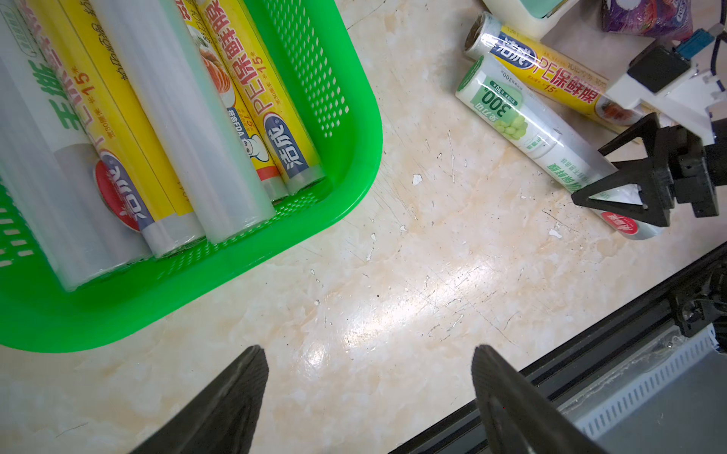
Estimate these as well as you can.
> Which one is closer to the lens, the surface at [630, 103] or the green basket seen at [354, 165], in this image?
The green basket seen at [354, 165].
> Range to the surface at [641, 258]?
36.9 cm.
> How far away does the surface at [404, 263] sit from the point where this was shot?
28.9 cm.
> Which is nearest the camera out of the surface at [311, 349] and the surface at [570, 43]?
The surface at [311, 349].
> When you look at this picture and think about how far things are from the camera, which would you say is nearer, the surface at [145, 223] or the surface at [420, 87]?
The surface at [145, 223].
